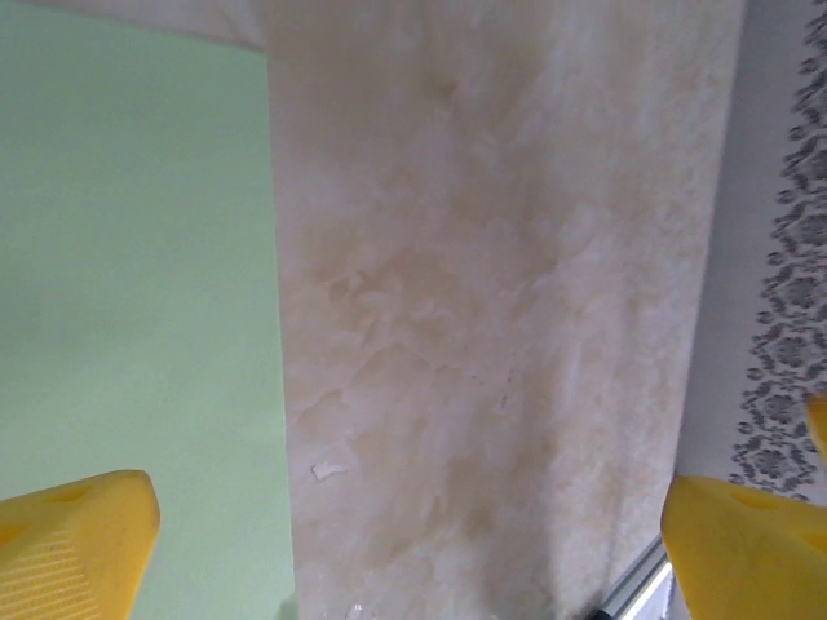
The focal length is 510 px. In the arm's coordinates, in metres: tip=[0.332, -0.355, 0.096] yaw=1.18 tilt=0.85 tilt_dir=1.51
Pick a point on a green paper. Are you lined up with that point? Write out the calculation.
Green paper: pixel (142, 345)
Going straight down, the gripper lands at: (204, 389)
Gap right in the picture ~ -0.015 m
Gap up in the picture ~ 0.016 m
Picture right, in the arm's axes = (cos(yaw), sin(yaw)) = (cos(1.18), sin(1.18)) = (0.381, 0.925)
Picture up, in the arm's axes = (-sin(yaw), cos(yaw)) = (-0.925, 0.381)
Move = gap right * picture right + gap up * picture up = -0.015 * (0.381, 0.925) + 0.016 * (-0.925, 0.381) = (-0.021, -0.008) m
Goal = tip + move = (0.332, -0.355) + (-0.021, -0.008) = (0.311, -0.363) m
Distance to move = sqrt((-0.021)**2 + (-0.008)**2) = 0.022 m
Lined up (within 0.02 m)? 0.022 >= 0.02, so no
